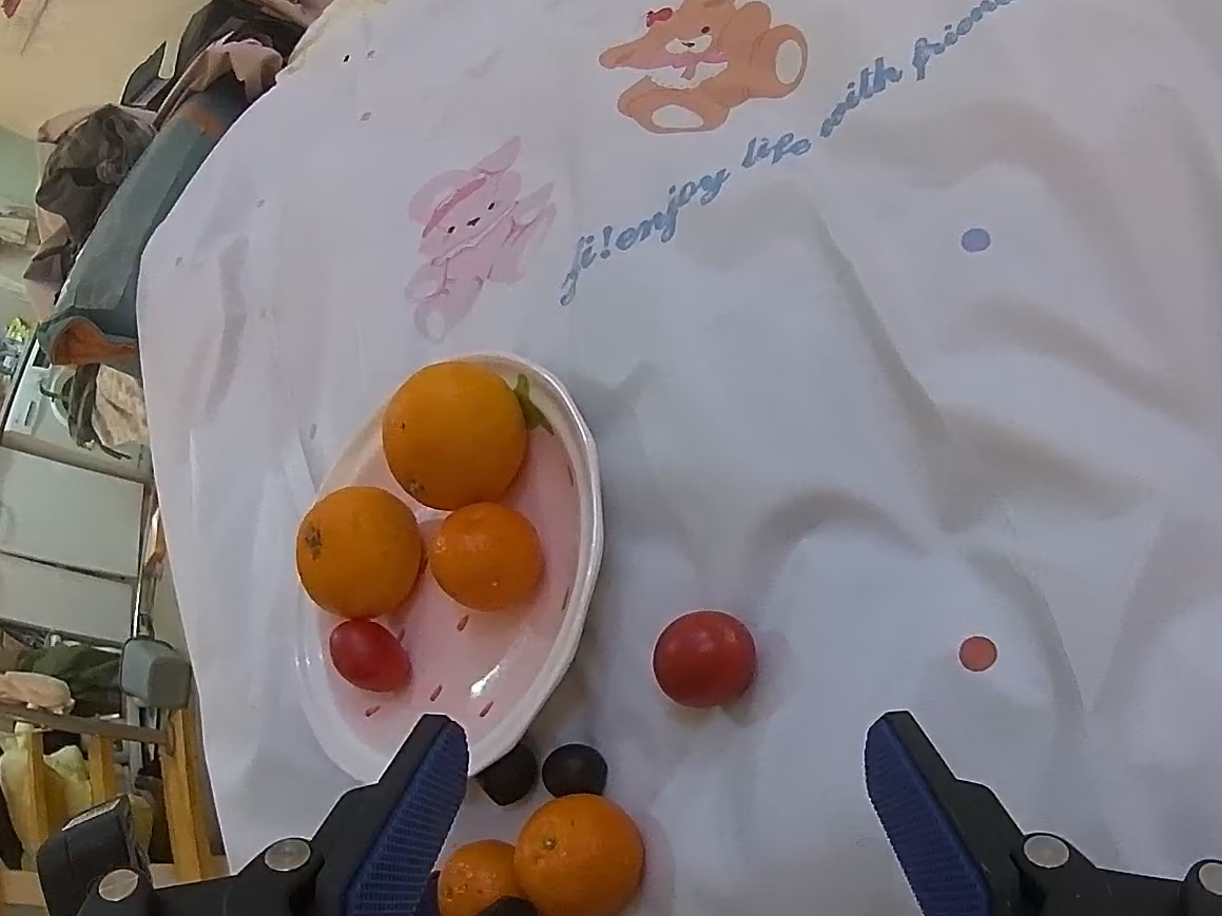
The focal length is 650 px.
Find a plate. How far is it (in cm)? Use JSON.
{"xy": [489, 673], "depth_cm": 25.8}
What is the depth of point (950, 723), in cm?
15.6
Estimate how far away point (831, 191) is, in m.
0.213
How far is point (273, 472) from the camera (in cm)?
37.2
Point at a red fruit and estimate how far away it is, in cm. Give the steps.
Pixel: (705, 654)
Opposite edges: (653, 659), (756, 659)
Apparent size = 756 - 653 = 103 px
Real size ≈ 3.1 cm
Depth = focal length × real size / apparent size = 650 × 3.1 / 103 = 19.6 cm
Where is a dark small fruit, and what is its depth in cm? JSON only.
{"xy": [577, 767], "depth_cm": 21.9}
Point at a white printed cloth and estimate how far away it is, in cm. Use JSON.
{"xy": [1028, 264], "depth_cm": 16.8}
